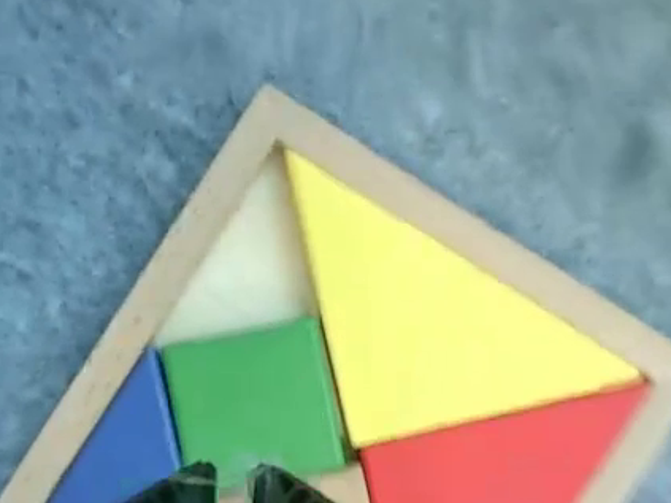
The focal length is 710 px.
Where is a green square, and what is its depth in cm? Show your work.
Position in the image: (253, 394)
Edges: (176, 423), (333, 392)
Size in the image = sqrt((333 - 176)^2 + (423 - 392)^2) = 160 px
True size ≈ 3.6 cm
Depth = focal length * true size / size in the image = 710 * 3.6 / 160 = 16.0 cm
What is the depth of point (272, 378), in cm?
16.0
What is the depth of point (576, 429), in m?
0.16
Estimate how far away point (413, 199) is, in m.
0.16
